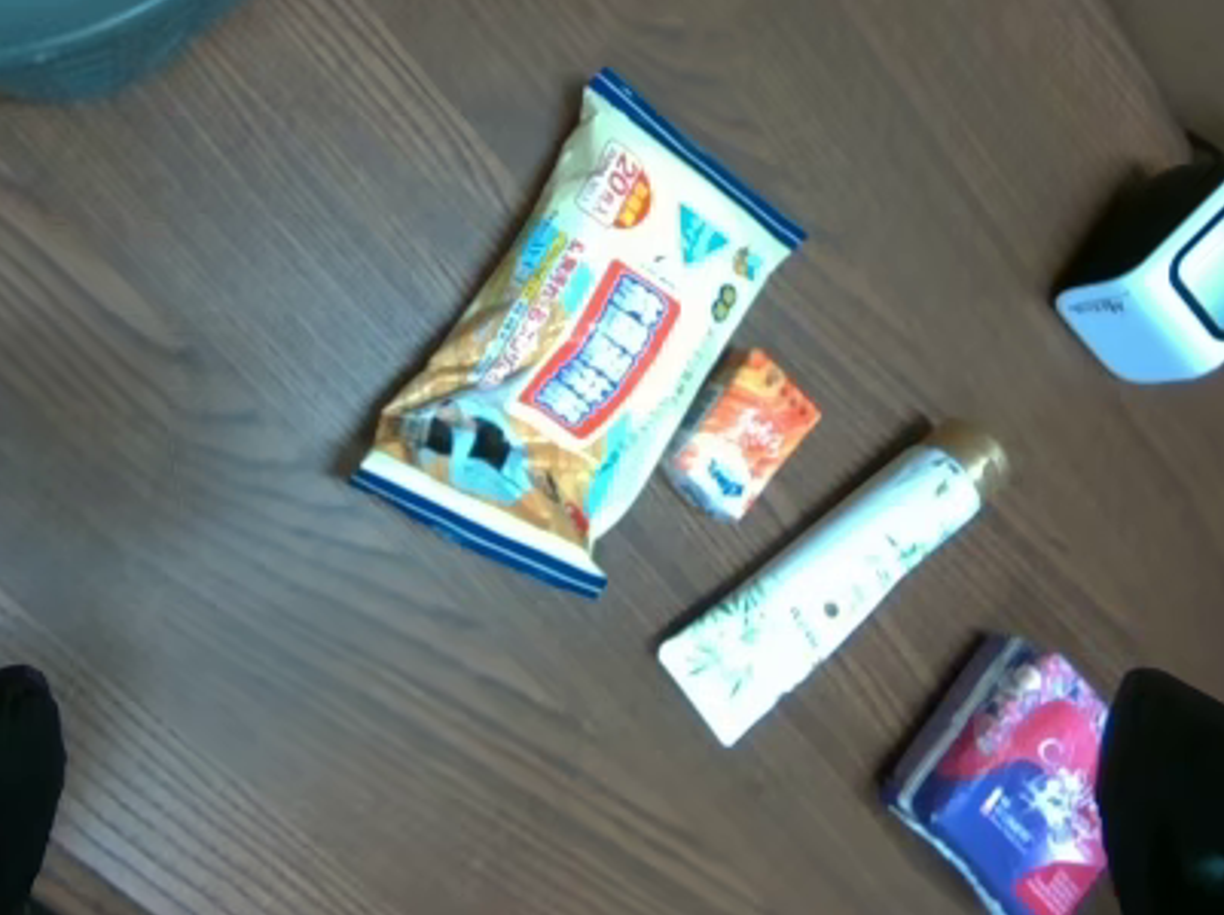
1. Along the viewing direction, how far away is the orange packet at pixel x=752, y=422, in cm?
Roughly 49.7 cm from the viewpoint.
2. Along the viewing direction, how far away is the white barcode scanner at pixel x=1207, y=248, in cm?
Roughly 54.9 cm from the viewpoint.
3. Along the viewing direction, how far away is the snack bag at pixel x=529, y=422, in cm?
Roughly 46.2 cm from the viewpoint.
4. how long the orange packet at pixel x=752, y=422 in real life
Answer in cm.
I'd guess 7.9 cm.
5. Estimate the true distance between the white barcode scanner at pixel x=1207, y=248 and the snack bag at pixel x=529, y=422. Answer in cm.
Estimated: 39.6 cm.
